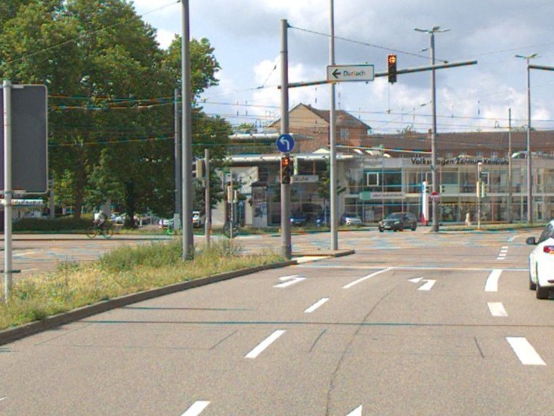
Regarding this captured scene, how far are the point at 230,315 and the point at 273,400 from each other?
26.1 feet

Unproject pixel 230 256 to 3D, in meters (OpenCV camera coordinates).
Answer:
(-1.18, 1.21, 31.72)

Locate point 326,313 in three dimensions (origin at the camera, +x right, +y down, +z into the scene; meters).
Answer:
(0.74, 1.50, 18.24)

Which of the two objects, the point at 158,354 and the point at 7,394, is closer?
the point at 7,394

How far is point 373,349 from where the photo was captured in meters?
13.6

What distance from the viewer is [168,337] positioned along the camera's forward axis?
14.6 m

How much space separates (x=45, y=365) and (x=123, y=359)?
87cm

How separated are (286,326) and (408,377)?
195 inches

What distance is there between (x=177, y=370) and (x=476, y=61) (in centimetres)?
2826

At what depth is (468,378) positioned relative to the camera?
1128 cm

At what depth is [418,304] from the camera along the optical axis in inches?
786

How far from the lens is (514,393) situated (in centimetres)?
1055

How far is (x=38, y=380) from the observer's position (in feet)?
36.2

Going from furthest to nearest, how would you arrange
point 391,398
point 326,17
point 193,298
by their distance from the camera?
point 326,17 > point 193,298 > point 391,398

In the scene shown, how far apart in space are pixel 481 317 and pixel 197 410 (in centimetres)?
924

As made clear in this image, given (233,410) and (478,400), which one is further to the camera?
(478,400)

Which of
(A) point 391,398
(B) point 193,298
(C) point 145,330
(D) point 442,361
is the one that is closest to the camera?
(A) point 391,398

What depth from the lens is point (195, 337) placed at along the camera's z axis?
1458 centimetres

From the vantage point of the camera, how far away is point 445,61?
38363 mm

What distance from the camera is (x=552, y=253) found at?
71.8 feet

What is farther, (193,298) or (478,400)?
(193,298)

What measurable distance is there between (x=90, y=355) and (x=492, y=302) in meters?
9.74

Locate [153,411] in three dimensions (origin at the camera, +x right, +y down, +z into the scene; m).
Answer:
(-0.96, 1.50, 9.46)
